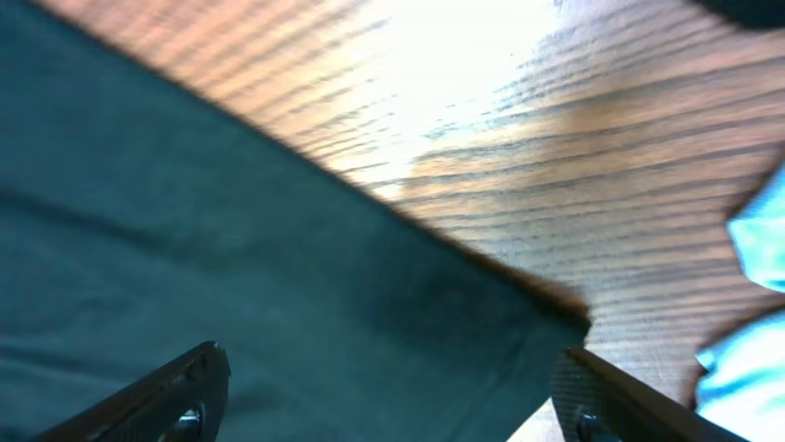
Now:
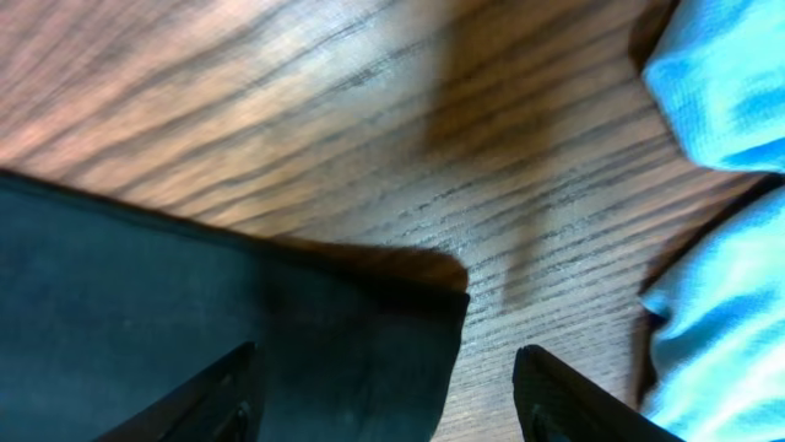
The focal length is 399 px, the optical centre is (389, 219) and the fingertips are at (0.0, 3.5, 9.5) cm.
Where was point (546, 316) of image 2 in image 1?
[630, 351]
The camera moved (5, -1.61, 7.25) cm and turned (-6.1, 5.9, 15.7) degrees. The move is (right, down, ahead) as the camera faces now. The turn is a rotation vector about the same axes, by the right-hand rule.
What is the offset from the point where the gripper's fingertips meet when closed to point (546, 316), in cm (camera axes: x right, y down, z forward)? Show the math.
In image 1: (630, 351)
Lens distortion: small
Without the rotation = (630, 351) rotated by (6.1, -5.9, -15.7) degrees = (592, 241)
Disparity in y = 241 - 316 = -75 px
Pixels from centre = 241 - 219 = 22 px
Depth = (focal length * move down - pixels from centre * move ahead) / disparity = (399 * (-1.61) - 22 * 7.25) / (-75) = (-642.39 - 159.5) / (-75) = -801.89 / (-75) = 10.7 cm
Right of the camera = (x - centre x) * depth / focal length = (546 - 389) * 10.7 / 399 = 4.2 cm
Down from the camera = (y - centre y) * depth / focal length = (316 - 219) * 10.7 / 399 = 2.6 cm
Offset = (right, down, depth) - fingertips = (4.2, 2.6, 10.7) - (0.0, 3.5, 9.5) = (4.2, -0.9, 1.2) cm
Would the fingertips close on that exact spot? no
